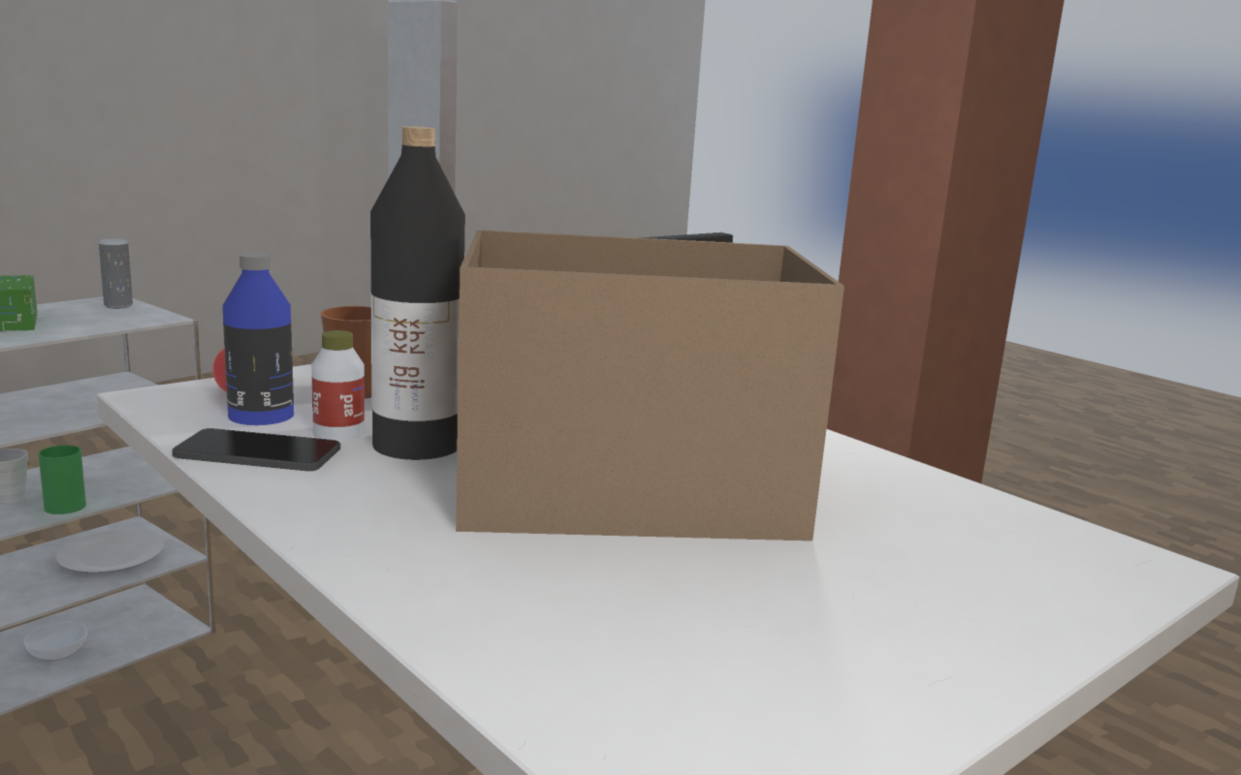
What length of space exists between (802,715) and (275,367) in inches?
26.39

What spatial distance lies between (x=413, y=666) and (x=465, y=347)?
0.848ft

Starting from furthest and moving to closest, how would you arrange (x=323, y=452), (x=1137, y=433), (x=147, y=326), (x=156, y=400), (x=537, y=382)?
(x=1137, y=433) > (x=147, y=326) > (x=156, y=400) > (x=323, y=452) > (x=537, y=382)

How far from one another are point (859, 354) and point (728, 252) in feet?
3.922

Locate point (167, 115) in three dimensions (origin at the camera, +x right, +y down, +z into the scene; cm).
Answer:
(-160.6, -96.3, 367.7)

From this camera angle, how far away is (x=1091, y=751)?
2.008 metres

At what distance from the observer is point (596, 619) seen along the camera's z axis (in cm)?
73.1

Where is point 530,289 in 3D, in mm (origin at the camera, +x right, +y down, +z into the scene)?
(-69, -76, 801)

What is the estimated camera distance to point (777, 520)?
34.35 inches

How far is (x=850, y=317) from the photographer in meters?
2.134

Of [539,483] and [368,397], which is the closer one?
[539,483]

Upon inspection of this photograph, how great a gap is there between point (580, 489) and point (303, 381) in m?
0.516

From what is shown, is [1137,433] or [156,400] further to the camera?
[1137,433]

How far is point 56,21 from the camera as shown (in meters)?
3.331

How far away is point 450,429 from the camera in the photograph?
101.7 cm

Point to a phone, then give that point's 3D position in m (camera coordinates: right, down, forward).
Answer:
(257,449), at (-0.344, 0.059, 0.983)

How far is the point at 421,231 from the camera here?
94.3cm

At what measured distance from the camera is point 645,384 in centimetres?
83.0
